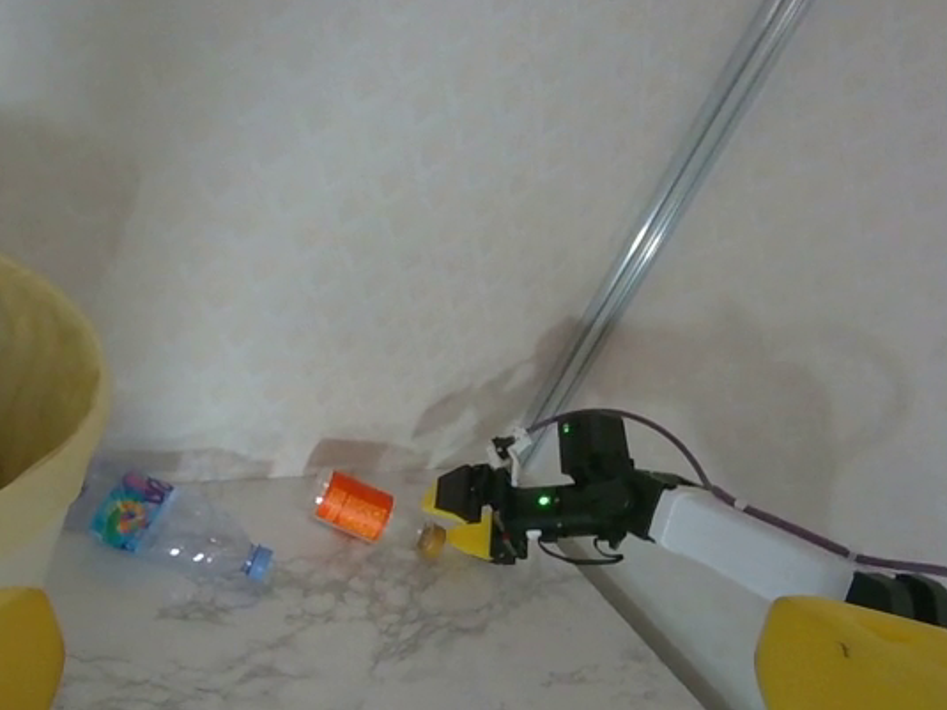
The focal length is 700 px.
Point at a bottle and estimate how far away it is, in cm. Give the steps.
Position in the image: (351, 505)
Edge pixels: (314, 488), (441, 548)
Span in the image = sqrt((441 - 314)**2 + (548 - 488)**2) = 140 px
True span ~ 16.1 cm
Distance = focal length * true span / span in the image = 700 * 16.1 / 140 = 80.5 cm
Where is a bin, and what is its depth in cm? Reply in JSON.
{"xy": [11, 425], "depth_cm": 38.9}
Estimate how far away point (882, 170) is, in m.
0.69
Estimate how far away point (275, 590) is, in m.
0.67
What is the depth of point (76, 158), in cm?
49.0
